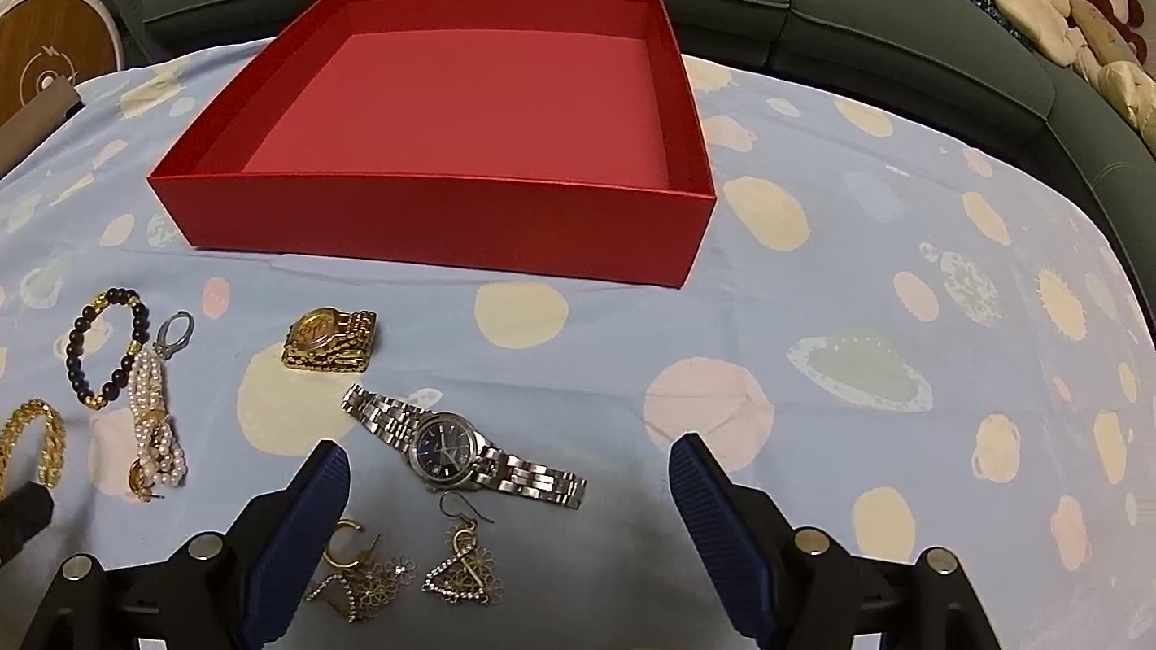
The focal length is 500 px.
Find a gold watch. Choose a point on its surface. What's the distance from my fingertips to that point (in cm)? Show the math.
Where the fingertips would meet: at (509, 443), depth ~ 12.9 cm
Gold watch: at (326, 341), depth ~ 17.1 cm
Ahead = object depth - fingertip depth = 17.1 - 12.9 = 4.2 cm
Right of the fingertips ~ -6.5 cm
Down from the fingertips ~ -2.4 cm
Straight-line distance = sqrt(ahead**2 + right**2 + down**2) = sqrt(4.2**2 + (-6.5)**2 + (-2.4)**2) = 8.1 cm
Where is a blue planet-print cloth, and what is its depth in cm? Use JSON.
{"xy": [905, 341], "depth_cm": 17.1}
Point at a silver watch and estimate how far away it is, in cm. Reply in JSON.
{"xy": [444, 447], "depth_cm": 15.3}
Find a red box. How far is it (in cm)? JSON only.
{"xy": [494, 121], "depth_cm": 26.7}
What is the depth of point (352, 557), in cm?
13.9
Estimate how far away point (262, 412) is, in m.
0.17
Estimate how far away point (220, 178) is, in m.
0.18
